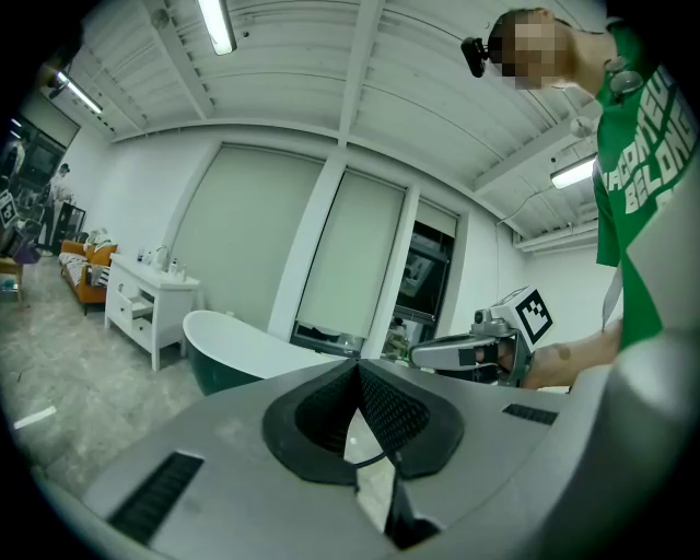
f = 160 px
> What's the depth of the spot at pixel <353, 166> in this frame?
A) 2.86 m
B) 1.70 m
B
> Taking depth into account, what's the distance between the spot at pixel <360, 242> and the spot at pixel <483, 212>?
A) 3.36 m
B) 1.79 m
B
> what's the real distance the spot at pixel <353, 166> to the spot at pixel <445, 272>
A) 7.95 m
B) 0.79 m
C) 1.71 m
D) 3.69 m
C
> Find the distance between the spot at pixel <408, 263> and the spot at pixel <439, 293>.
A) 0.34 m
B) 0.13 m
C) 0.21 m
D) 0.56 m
D
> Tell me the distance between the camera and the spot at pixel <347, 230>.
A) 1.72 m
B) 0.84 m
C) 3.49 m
A
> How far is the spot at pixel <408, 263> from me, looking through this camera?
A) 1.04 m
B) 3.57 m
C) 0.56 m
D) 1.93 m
D
